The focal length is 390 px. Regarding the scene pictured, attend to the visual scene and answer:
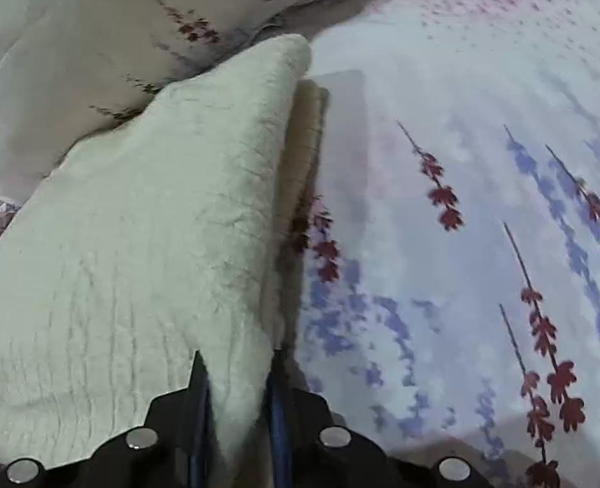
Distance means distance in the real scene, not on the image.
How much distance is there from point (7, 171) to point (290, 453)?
38.4cm

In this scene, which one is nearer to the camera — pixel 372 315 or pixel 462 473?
pixel 462 473

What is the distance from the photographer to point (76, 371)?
0.457 ft

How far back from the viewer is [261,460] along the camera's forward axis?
0.097 m

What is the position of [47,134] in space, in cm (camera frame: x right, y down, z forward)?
(-20.9, -9.8, 27.1)

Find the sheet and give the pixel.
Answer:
(527, 209)

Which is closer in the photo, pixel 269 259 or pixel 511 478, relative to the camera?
pixel 511 478

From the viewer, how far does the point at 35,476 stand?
53 millimetres

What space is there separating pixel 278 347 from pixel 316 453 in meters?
0.068

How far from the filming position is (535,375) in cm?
9.5

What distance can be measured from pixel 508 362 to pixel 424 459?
0.038 m

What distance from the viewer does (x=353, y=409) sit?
0.117 metres

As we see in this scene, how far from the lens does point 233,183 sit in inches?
5.51

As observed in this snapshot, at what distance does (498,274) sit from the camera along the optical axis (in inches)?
4.57

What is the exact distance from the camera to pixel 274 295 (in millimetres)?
145

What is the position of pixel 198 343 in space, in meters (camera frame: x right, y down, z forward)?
(-0.032, 0.031, 0.117)

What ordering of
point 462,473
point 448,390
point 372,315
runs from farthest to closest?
point 372,315 > point 448,390 > point 462,473

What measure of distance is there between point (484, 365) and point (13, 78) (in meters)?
0.336

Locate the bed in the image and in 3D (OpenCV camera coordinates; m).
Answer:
[432,97], at (0.063, -0.068, 0.166)
